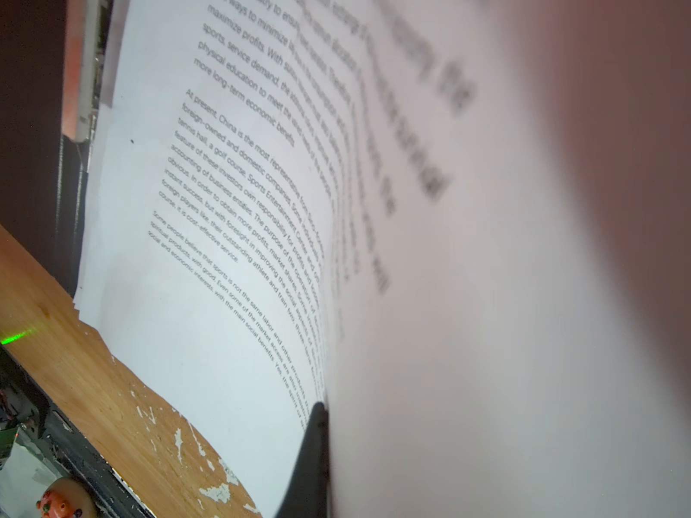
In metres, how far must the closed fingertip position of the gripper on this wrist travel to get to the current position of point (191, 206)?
0.110

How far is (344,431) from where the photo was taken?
120 mm

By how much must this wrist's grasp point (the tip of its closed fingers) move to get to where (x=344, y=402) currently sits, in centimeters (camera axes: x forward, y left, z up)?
(3.0, -0.6, -0.9)

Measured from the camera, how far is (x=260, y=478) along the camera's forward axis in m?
0.190

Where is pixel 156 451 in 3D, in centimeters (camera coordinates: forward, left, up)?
(24.0, 16.0, -15.2)

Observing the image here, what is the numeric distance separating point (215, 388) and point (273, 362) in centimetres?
5.3

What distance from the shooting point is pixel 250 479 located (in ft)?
0.640

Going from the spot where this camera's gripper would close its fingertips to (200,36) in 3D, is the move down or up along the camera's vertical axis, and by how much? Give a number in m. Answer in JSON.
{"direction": "up", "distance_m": 0.132}

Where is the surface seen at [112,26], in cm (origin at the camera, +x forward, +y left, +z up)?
(12.4, 10.7, 10.0)

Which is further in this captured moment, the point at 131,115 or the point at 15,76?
the point at 15,76

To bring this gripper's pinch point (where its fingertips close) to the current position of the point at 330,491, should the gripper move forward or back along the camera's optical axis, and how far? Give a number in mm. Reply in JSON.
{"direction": "back", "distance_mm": 31}

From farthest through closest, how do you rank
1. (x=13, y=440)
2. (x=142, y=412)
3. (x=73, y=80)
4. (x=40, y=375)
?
(x=13, y=440)
(x=40, y=375)
(x=142, y=412)
(x=73, y=80)

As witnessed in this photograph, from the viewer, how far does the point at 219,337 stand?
0.161 meters

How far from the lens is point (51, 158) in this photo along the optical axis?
0.560 ft

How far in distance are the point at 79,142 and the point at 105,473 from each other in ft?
1.042

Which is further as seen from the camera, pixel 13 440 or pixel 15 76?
pixel 13 440

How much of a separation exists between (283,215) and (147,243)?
9.3 centimetres

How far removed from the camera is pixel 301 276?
0.432 feet

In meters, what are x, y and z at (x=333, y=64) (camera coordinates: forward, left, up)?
(0.096, 0.004, 0.061)

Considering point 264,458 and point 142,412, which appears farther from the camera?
point 142,412

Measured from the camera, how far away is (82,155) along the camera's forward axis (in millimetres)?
158

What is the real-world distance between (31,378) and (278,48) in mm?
423

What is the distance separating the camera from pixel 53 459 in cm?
33.9

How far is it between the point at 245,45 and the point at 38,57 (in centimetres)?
14.3

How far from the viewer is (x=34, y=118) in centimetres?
16.5

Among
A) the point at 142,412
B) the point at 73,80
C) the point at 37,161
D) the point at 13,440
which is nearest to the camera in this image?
the point at 73,80

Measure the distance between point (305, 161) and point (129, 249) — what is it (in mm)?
129
